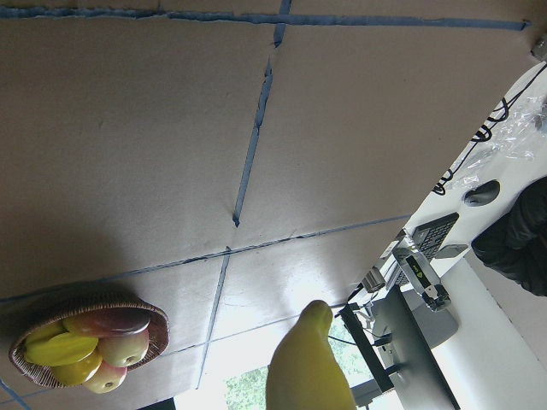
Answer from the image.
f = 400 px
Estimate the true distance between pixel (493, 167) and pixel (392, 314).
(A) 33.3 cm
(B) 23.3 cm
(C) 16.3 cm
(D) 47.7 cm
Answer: (D)
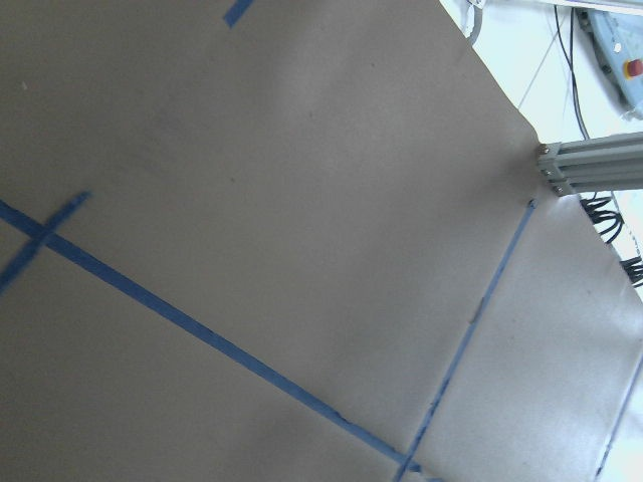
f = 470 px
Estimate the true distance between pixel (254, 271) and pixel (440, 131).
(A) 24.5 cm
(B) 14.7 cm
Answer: (A)
